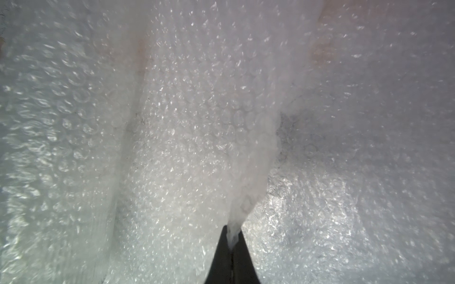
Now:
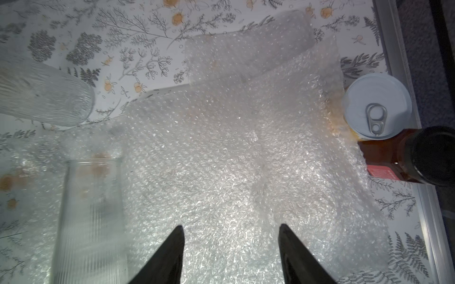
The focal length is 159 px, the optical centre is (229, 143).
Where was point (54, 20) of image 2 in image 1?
out of view
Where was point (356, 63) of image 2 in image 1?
out of view
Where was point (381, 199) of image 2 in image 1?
out of view
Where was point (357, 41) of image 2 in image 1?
out of view
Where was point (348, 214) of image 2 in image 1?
out of view
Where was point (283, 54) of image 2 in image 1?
out of view
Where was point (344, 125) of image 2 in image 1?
out of view
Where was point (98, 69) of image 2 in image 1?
out of view
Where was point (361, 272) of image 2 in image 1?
out of view
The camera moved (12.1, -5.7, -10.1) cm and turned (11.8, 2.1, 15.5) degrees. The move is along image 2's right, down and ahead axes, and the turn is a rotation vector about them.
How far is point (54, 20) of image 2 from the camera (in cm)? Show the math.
Match in image 1: out of view, so can't triangulate
Depth ≈ 30.3 cm
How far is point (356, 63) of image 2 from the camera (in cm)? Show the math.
Match in image 1: out of view, so can't triangulate
Depth ≈ 25.1 cm
